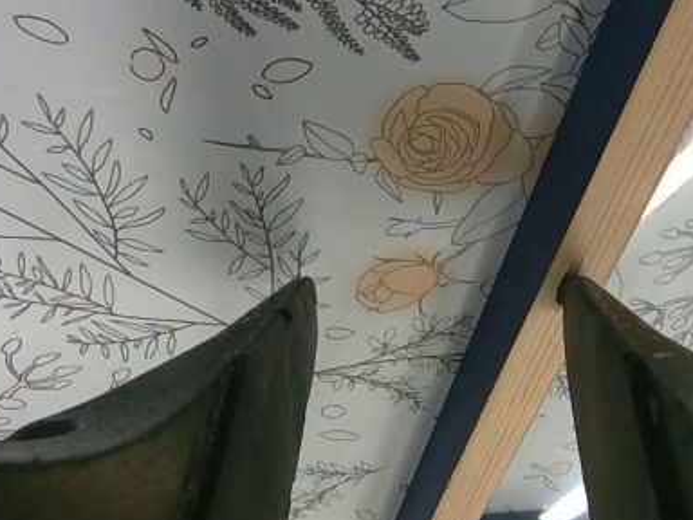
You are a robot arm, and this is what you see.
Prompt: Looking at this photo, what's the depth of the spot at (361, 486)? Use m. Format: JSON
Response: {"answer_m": 0.222}

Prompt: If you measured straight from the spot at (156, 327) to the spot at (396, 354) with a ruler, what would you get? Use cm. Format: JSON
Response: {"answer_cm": 5.8}

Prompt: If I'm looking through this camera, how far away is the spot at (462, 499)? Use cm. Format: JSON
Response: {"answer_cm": 20.1}

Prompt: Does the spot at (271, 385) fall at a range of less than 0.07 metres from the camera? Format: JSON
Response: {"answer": false}

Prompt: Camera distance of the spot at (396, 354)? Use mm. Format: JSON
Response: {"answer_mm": 183}

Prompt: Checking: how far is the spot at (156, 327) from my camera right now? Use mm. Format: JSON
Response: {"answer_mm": 167}

